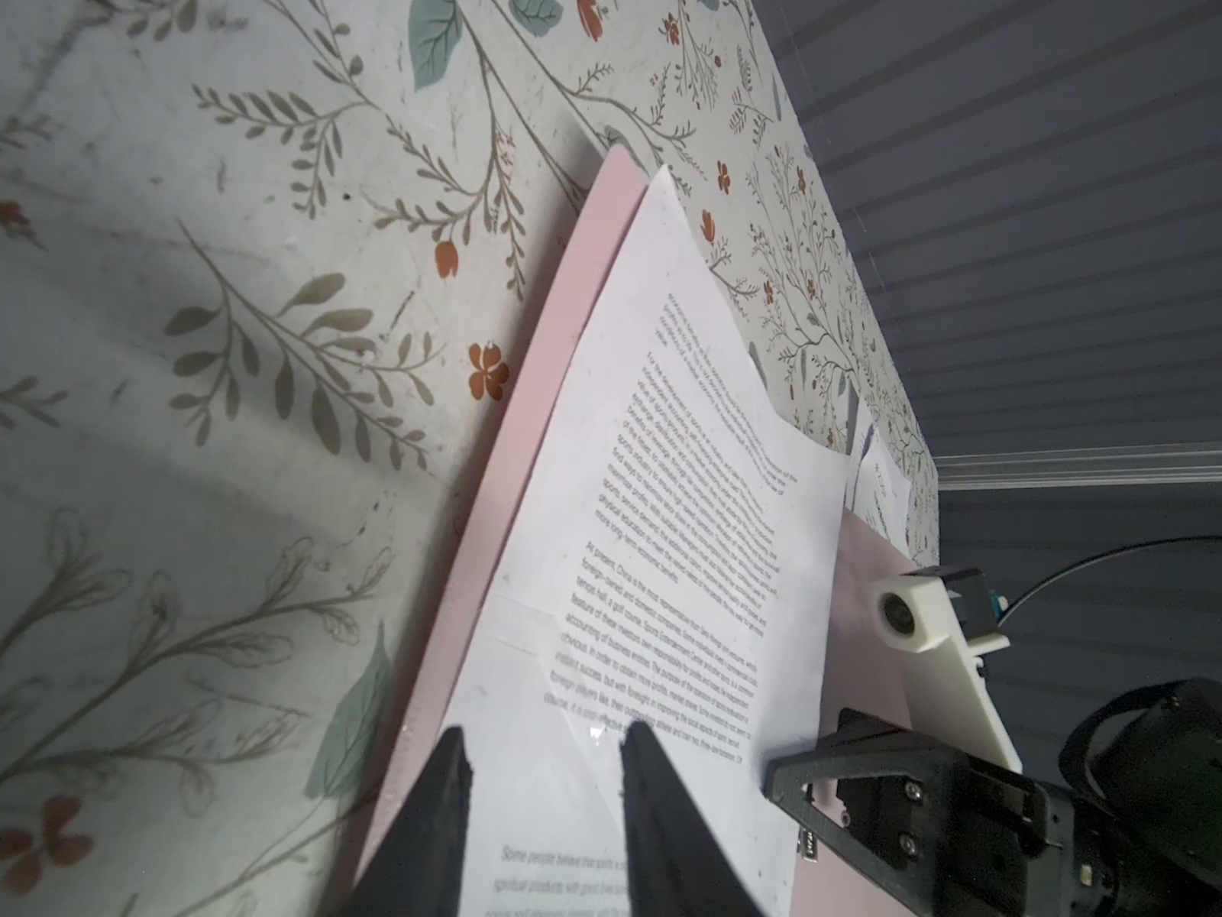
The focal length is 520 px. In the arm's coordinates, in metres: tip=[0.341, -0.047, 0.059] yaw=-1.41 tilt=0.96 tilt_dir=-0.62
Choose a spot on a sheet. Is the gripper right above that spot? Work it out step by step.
Sheet: pixel (685, 492)
Spot straight below the gripper: (405, 704)
Offset right in the picture: about 0.123 m
Offset up in the picture: about 0.056 m
Picture right, in the arm's axes = (cos(yaw), sin(yaw)) = (cos(-1.41), sin(-1.41)) = (0.160, -0.987)
Picture up, in the arm's axes = (-sin(yaw), cos(yaw)) = (0.987, 0.160)
Move = offset right * picture right + offset up * picture up = 0.123 * (0.160, -0.987) + 0.056 * (0.987, 0.160) = (0.075, -0.112) m
Target = tip + move = (0.341, -0.047) + (0.075, -0.112) = (0.416, -0.159) m
Length of the move = sqrt(0.075^2 + (-0.112)^2) = 0.135 m
Lined up (within 0.02 m)? 0.135 >= 0.02, so no
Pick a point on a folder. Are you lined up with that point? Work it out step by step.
Folder: pixel (523, 445)
Spot straight below the gripper: (405, 704)
Offset right in the picture: about 0.034 m
Offset up in the picture: about 0.063 m
Picture right, in the arm's axes = (cos(yaw), sin(yaw)) = (cos(-1.41), sin(-1.41)) = (0.160, -0.987)
Picture up, in the arm's axes = (-sin(yaw), cos(yaw)) = (0.987, 0.160)
Move = offset right * picture right + offset up * picture up = 0.034 * (0.160, -0.987) + 0.063 * (0.987, 0.160) = (0.068, -0.023) m
Target = tip + move = (0.341, -0.047) + (0.068, -0.023) = (0.409, -0.070) m
Length of the move = sqrt(0.068^2 + (-0.023)^2) = 0.072 m
Lined up (within 0.02 m)? 0.072 >= 0.02, so no
